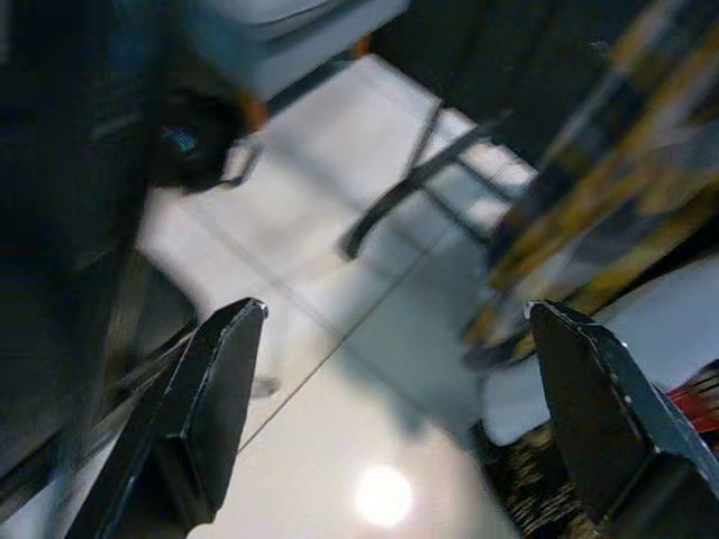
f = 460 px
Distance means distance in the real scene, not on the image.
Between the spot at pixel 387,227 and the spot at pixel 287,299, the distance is 251 mm.
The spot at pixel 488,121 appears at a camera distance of 885 mm.
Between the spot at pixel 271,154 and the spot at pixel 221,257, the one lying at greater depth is the spot at pixel 271,154.
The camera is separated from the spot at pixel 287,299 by 799 mm.
